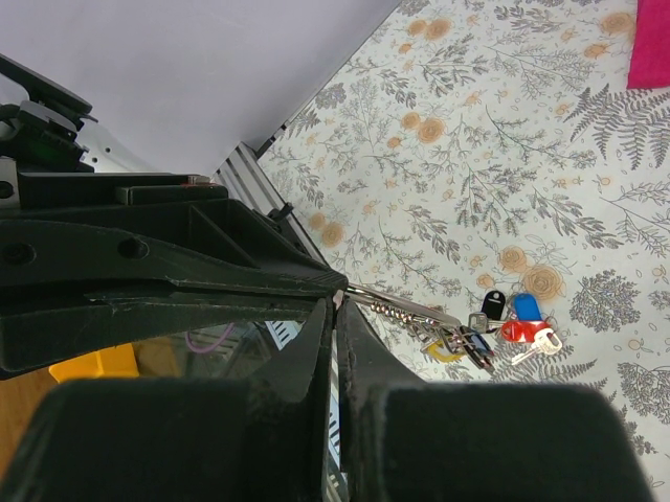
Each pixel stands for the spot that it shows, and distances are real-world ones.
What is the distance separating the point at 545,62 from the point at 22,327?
58.8 cm

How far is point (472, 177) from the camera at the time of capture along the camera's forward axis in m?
0.515

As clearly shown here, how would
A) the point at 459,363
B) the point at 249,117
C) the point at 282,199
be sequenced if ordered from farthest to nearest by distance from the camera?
the point at 249,117, the point at 282,199, the point at 459,363

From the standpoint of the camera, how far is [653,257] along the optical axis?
1.267 feet

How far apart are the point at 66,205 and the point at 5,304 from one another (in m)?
0.044

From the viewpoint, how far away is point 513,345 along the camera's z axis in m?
0.428

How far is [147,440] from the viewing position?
31mm

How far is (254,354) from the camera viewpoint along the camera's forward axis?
2.025ft

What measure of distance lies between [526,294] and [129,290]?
399 millimetres

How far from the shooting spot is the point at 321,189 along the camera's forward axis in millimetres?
647

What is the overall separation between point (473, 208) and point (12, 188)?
0.457m

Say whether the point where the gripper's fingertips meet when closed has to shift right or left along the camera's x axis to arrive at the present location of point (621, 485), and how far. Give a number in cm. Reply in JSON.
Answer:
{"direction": "right", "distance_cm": 2.1}

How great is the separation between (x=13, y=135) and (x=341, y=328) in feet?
0.771

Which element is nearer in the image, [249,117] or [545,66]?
[545,66]

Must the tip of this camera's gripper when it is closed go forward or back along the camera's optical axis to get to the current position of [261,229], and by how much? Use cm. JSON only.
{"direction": "forward", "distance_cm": 4.1}

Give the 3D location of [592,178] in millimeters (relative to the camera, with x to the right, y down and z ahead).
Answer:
(273, -84, 438)

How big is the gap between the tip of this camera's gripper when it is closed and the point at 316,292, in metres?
0.014

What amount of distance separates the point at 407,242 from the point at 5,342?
45.2 cm

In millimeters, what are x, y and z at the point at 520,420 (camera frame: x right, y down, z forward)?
(14, 13, 32)

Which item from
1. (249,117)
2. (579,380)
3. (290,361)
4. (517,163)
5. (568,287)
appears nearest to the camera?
(290,361)

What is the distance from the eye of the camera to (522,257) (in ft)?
1.480

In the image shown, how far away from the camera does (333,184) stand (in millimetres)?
639

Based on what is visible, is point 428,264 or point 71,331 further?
point 428,264

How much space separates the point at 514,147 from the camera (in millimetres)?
497

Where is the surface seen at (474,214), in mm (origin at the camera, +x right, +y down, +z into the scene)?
(165, -50, 497)

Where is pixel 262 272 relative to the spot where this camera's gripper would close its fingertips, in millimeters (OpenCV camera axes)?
(-28, -12, 6)
